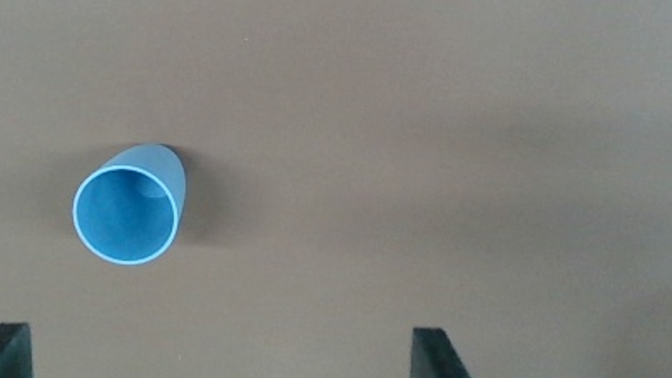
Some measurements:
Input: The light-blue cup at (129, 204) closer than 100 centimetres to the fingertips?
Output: yes
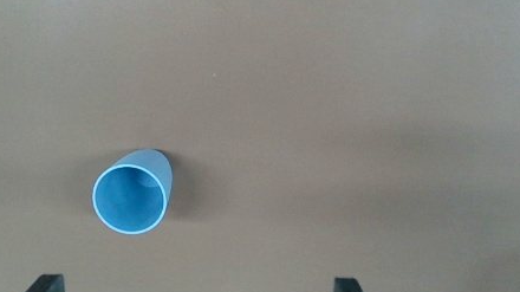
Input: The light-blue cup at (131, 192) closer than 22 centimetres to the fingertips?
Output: no
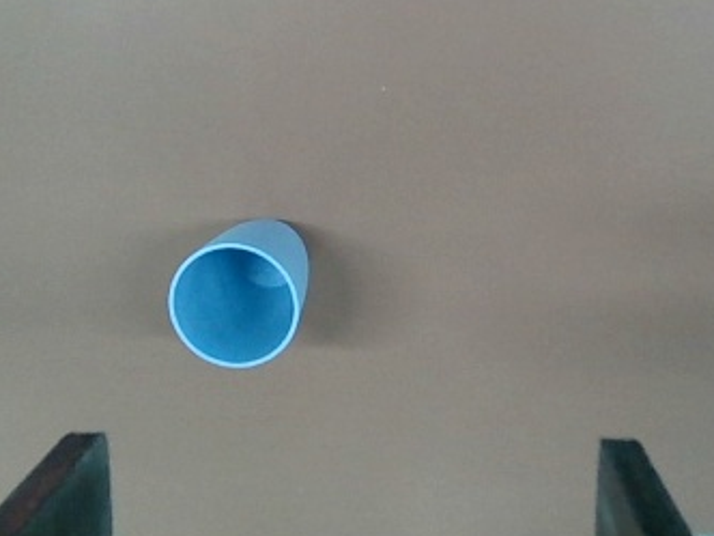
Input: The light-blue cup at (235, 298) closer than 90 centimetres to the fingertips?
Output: yes
